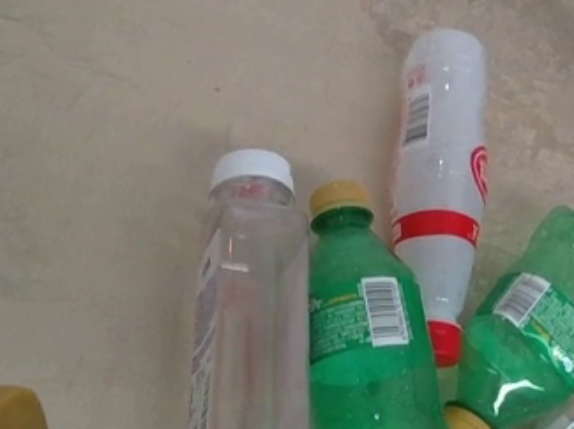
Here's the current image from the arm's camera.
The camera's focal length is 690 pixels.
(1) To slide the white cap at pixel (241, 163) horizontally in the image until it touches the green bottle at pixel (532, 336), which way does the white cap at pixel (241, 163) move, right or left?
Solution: Right.
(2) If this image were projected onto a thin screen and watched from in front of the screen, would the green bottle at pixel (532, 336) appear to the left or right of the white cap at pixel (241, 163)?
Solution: Right.
